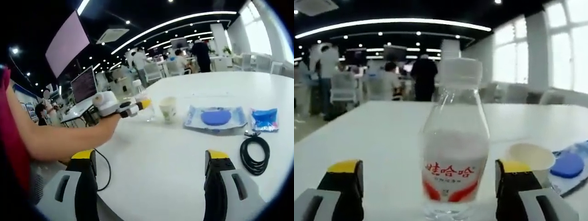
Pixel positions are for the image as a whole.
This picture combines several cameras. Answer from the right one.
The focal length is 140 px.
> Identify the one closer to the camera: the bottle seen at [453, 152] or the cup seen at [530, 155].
The bottle.
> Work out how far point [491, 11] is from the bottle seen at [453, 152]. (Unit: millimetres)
4298 mm.
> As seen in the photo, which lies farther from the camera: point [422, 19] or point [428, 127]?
Point [422, 19].
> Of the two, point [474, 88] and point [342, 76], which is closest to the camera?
Point [474, 88].
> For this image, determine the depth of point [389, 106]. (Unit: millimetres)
749 mm.
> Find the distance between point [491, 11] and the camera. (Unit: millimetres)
3062 mm.
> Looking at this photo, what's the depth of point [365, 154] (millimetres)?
259 mm.
